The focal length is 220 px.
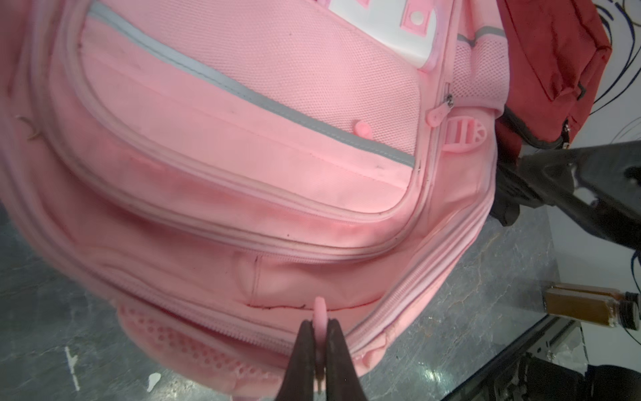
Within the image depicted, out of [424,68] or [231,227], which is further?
[424,68]

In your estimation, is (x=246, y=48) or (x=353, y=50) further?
(x=353, y=50)

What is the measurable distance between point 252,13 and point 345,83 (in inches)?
2.91

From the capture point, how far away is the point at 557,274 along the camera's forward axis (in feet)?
1.637

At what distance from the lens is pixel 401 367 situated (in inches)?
10.11

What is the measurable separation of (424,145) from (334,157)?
0.300 feet

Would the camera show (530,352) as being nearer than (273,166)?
No

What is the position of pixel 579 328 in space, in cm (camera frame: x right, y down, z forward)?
(56.2, 25.4, 48.0)

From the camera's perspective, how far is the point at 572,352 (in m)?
0.443

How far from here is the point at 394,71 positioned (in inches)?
7.51

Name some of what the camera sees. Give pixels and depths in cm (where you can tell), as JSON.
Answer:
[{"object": "small brown bottle", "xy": [589, 309]}, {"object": "zipper track", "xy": [409, 277], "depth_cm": 15.0}]

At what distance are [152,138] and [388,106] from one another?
16.8 cm

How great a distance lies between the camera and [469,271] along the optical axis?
344 mm

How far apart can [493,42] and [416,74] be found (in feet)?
0.253

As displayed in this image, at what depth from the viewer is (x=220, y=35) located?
13.9 cm

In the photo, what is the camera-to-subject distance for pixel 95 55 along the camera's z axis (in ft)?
0.383

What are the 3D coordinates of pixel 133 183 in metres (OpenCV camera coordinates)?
(-0.101, -0.010, 0.122)

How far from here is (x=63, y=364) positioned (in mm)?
133
